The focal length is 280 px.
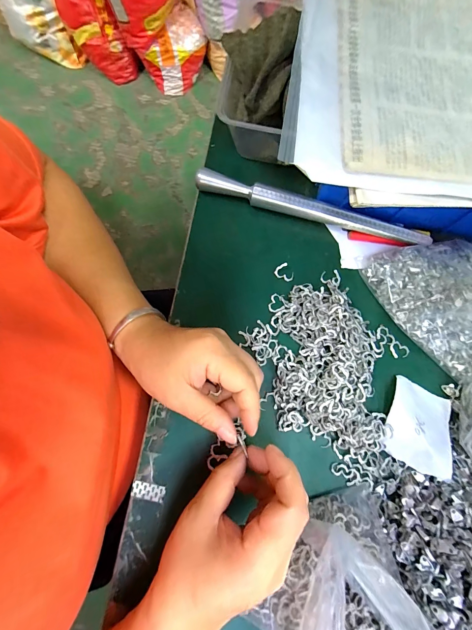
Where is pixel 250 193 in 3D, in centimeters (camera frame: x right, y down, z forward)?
(1.5, -12.4, 28.7)

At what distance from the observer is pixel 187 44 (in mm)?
1133

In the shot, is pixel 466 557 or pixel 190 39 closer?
pixel 466 557

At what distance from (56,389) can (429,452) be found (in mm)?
281

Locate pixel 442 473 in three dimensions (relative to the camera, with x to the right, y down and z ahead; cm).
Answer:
(16.3, 12.5, 22.4)

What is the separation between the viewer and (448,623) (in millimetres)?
191

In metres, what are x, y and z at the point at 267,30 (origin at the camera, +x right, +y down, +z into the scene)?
(0.028, -0.254, 0.253)

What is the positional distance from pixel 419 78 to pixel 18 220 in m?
0.308

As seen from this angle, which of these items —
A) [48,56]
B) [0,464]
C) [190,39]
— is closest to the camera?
[0,464]

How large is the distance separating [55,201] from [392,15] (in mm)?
315

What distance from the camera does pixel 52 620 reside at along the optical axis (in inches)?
6.37

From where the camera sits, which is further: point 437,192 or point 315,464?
point 315,464

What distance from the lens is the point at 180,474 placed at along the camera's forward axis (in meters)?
0.247

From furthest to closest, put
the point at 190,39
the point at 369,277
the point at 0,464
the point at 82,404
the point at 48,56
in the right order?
the point at 48,56 > the point at 190,39 > the point at 369,277 > the point at 82,404 > the point at 0,464

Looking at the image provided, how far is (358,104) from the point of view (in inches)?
8.32

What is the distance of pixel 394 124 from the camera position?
20.6 cm

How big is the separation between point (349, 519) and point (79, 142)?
1.566m

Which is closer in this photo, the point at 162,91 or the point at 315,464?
the point at 315,464

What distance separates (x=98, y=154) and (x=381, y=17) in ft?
4.101

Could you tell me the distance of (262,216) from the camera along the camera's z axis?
30.0 centimetres

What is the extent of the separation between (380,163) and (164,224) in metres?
0.986

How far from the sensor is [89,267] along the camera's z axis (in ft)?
0.774

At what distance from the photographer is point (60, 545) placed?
16.5 centimetres
